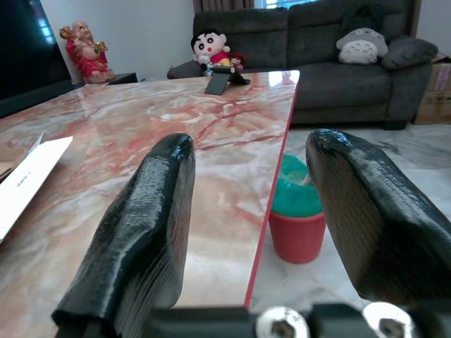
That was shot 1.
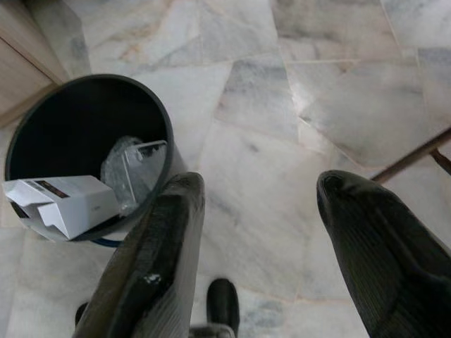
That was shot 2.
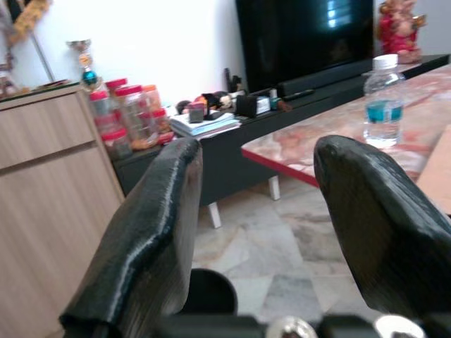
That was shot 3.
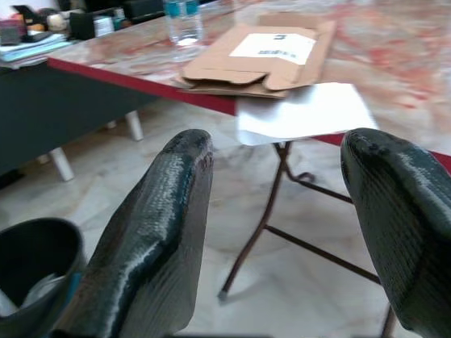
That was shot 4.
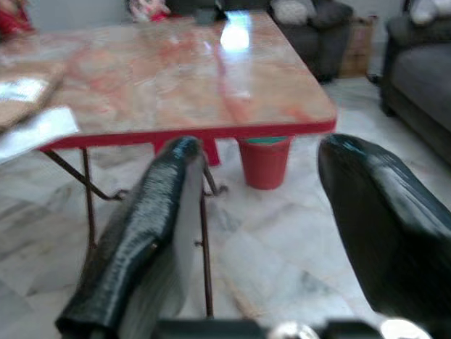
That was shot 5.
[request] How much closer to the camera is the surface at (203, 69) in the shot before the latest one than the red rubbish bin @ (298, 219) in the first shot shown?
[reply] 56.3 cm
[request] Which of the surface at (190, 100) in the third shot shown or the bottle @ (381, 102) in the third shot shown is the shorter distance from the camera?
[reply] the bottle @ (381, 102) in the third shot shown
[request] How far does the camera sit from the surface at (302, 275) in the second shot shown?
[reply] 66.7 cm
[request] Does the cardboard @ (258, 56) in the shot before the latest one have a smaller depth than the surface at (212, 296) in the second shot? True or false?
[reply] true
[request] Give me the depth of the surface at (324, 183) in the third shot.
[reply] 9.3 cm
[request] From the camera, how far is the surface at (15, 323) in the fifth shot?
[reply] 91.0 cm
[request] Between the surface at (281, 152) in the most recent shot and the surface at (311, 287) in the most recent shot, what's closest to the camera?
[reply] the surface at (311, 287) in the most recent shot
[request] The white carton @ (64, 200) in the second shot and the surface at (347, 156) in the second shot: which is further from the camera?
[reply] the surface at (347, 156) in the second shot
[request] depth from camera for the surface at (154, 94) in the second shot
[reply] 50.1 cm
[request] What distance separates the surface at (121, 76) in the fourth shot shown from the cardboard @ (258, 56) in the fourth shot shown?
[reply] 19.7 cm
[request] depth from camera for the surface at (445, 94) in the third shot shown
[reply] 63.8 cm
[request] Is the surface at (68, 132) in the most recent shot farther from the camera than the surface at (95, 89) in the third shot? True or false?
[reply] false
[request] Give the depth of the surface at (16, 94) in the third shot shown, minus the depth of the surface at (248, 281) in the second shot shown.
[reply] 31.7 cm
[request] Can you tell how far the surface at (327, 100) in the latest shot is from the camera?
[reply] 37.3 cm
